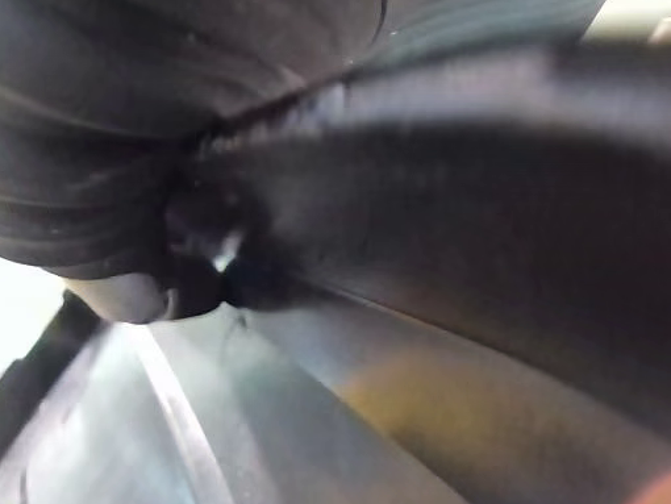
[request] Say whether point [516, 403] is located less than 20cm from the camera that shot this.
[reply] Yep
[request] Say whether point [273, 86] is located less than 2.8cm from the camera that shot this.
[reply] Nope
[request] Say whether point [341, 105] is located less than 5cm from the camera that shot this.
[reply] Nope
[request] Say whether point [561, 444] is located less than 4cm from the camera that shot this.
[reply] Nope
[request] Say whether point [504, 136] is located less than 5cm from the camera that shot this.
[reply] Nope
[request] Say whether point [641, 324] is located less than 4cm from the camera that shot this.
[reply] Nope
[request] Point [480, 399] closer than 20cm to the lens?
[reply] Yep
